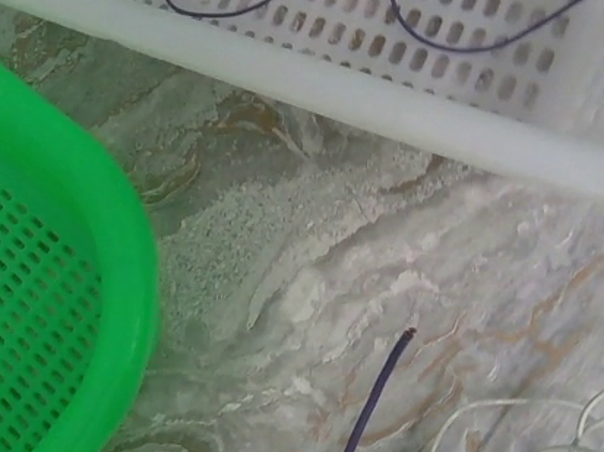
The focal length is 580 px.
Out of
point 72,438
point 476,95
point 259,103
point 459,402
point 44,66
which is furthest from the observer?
point 44,66

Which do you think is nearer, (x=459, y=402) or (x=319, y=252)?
(x=459, y=402)

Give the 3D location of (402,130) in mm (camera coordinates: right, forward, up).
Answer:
(24, 143, 23)

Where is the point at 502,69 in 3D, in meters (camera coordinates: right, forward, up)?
(0.082, 0.245, 0.064)

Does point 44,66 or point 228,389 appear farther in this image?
point 44,66

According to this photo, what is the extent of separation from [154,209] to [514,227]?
15.6cm

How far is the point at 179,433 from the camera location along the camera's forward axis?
0.238m

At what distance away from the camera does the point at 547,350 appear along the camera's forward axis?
22.3 centimetres

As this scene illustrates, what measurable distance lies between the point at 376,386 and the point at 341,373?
15 millimetres

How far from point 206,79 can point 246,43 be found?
0.126 m

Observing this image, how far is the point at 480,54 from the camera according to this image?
248mm

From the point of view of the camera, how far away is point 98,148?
0.165 m

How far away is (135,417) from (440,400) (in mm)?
130

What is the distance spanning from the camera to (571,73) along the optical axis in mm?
242

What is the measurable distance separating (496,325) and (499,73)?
10.3cm

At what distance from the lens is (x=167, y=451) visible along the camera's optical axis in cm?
23.7

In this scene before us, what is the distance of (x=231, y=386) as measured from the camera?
239 mm

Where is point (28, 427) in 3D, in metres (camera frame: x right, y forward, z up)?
(-0.124, 0.245, -0.091)

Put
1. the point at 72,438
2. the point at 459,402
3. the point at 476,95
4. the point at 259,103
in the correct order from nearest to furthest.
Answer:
the point at 72,438 → the point at 459,402 → the point at 476,95 → the point at 259,103

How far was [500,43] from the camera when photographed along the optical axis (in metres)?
0.247

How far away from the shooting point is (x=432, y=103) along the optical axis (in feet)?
0.466

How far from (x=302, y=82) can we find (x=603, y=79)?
6.07 inches

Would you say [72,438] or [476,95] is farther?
[476,95]
